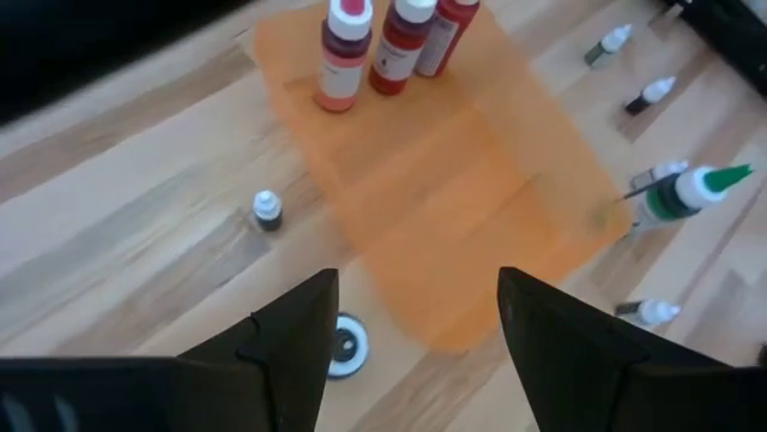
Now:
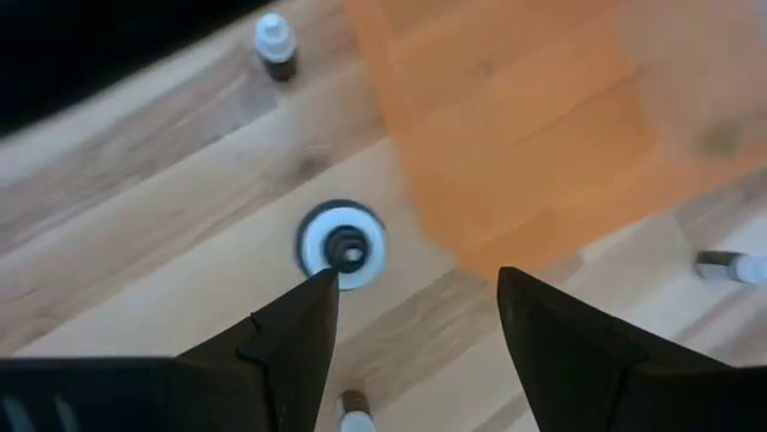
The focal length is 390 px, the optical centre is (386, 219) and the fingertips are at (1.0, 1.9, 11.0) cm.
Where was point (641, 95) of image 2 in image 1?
[539, 195]
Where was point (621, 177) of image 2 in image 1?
[540, 257]
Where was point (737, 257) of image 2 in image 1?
[640, 304]
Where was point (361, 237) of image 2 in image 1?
[350, 333]
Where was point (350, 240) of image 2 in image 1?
[343, 336]
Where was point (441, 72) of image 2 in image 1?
[388, 202]
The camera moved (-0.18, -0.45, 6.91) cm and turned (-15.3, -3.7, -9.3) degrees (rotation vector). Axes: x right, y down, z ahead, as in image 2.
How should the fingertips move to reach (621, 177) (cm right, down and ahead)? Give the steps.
Match in image 1: (540, 257)
Lens distortion: small
With the camera's turn undone = (540, 257) rotated by (15.3, 3.7, 9.3) degrees = (570, 180)
Disparity in x = 570 - 621 = -51 px
Pixels from centre = 570 - 386 = 184 px
Depth = (focal length * move right - pixels from centre * move ahead) / disparity = (390 * (-0.18) - 184 * 6.91) / (-51) = (-70.2 - 1271.44) / (-51) = -1341.64 / (-51) = 26.3 cm
Right of the camera: about 16.1 cm
Down from the camera: about -2.9 cm
From the fingertips = (right, down, depth) - fingertips = (16.1, -2.9, 26.3) - (1.0, 1.9, 11.0) = (15.1, -4.8, 15.3) cm
Between the fingers? no
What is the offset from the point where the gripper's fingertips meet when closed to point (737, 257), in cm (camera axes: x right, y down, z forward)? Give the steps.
Match in image 1: (640, 304)
Lens distortion: small
With the camera's turn undone = (640, 304) rotated by (15.3, 3.7, 9.3) degrees = (658, 242)
Disparity in x = 658 - 737 = -79 px
Pixels from centre = 658 - 386 = 272 px
Depth = (focal length * move right - pixels from centre * move ahead) / disparity = (390 * (-0.18) - 272 * 6.91) / (-79) = (-70.2 - 1879.52) / (-79) = -1949.72 / (-79) = 24.7 cm
Right of the camera: about 22.6 cm
Down from the camera: about 2.4 cm
From the fingertips = (right, down, depth) - fingertips = (22.6, 2.4, 24.7) - (1.0, 1.9, 11.0) = (21.6, 0.5, 13.7) cm
Between the fingers? no
